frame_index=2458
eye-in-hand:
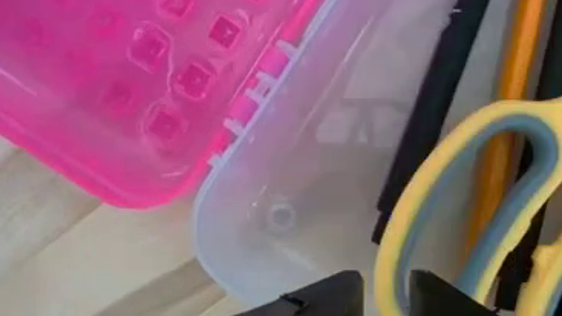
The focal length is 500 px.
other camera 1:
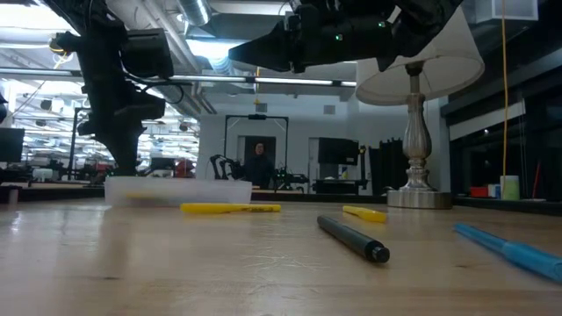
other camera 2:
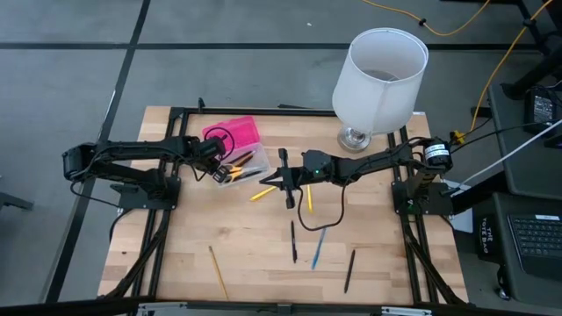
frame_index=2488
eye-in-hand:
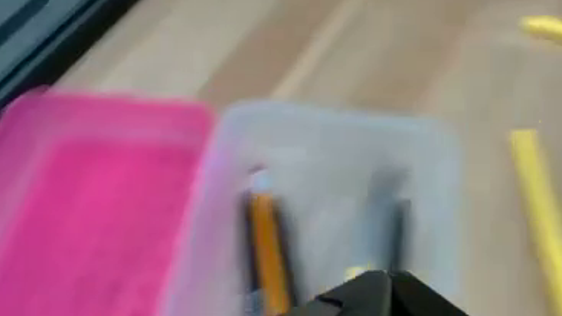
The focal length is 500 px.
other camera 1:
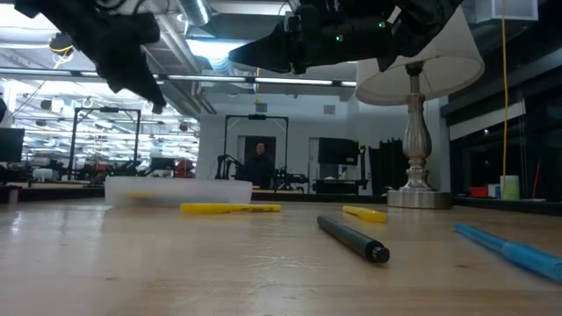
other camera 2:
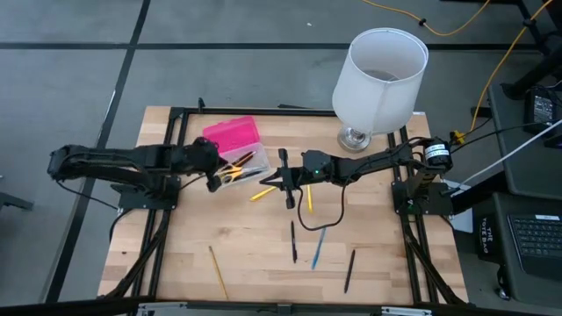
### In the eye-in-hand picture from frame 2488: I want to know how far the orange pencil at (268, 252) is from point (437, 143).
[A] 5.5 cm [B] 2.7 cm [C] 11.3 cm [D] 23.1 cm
[C]

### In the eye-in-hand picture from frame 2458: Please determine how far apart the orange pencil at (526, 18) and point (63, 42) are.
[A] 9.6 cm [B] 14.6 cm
[B]

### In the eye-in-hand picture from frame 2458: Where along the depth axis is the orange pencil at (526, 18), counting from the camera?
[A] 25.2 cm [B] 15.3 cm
[B]

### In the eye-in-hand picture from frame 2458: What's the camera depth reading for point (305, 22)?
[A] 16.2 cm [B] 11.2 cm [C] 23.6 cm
[A]

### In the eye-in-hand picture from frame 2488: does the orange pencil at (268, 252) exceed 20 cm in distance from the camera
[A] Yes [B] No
[A]

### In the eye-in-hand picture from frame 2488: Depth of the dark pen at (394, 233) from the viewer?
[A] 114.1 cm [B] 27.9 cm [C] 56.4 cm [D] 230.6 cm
[B]

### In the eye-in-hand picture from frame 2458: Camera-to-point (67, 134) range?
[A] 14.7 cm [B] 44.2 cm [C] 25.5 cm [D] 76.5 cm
[A]

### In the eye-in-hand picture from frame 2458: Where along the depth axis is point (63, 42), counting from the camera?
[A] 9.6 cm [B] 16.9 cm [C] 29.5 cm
[B]

